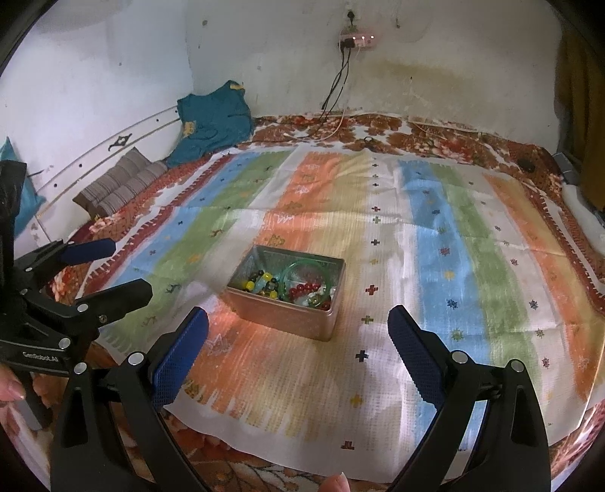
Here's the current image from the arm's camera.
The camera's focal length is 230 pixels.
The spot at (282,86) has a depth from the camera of 981 mm.
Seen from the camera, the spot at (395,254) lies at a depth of 386 mm.
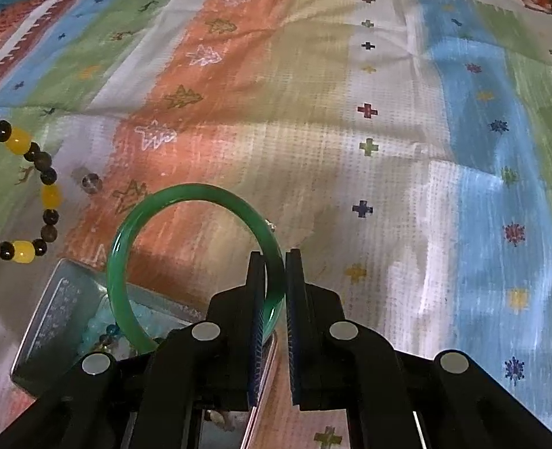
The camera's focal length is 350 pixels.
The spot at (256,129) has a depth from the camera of 300 mm.
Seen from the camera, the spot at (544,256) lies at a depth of 242 mm.
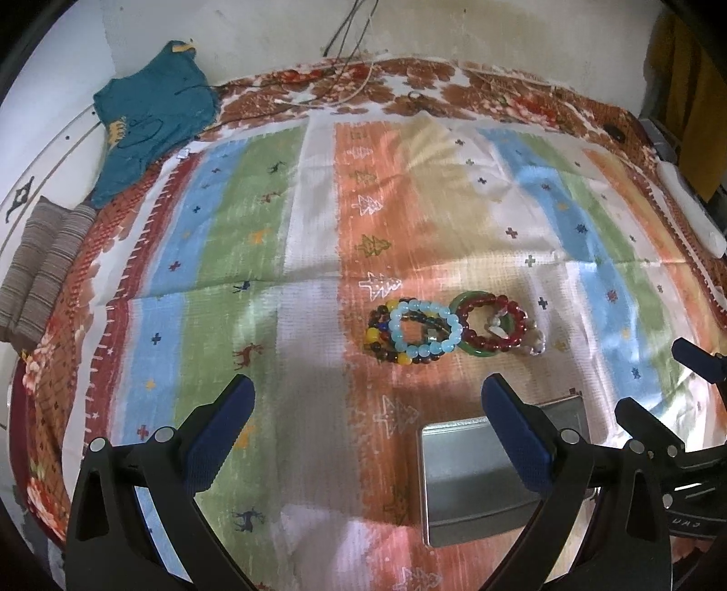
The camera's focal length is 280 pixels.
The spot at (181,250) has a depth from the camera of 330 mm.
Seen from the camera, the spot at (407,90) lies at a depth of 576 mm.
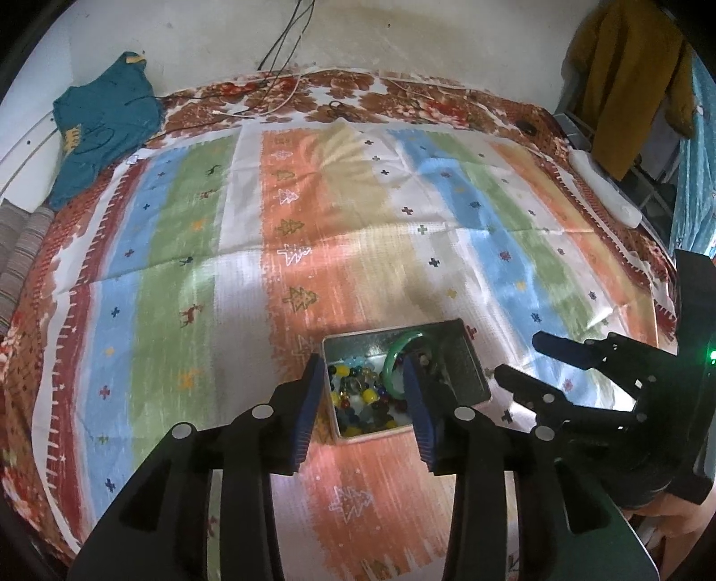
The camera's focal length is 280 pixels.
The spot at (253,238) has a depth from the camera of 361 mm.
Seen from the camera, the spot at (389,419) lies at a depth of 253 mm.
